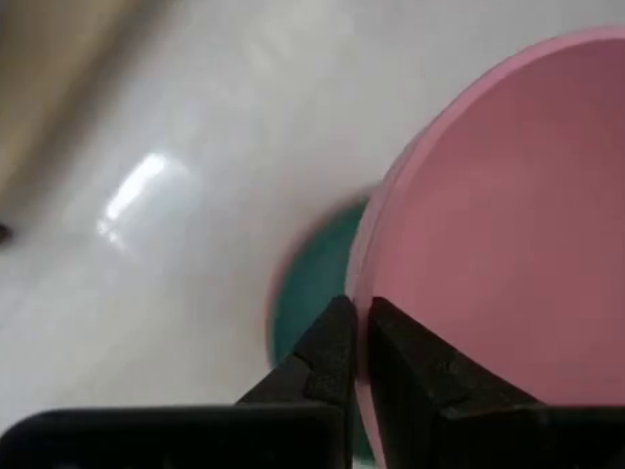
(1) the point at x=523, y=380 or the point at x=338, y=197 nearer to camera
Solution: point at x=523, y=380
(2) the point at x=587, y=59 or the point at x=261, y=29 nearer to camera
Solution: point at x=587, y=59
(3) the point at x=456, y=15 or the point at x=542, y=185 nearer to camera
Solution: point at x=542, y=185
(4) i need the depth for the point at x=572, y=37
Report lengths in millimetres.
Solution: 109
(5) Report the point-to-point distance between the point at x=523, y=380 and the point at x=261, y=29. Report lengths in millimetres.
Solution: 269
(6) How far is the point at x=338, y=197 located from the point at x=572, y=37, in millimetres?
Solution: 214
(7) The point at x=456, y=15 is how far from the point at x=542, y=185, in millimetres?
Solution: 247
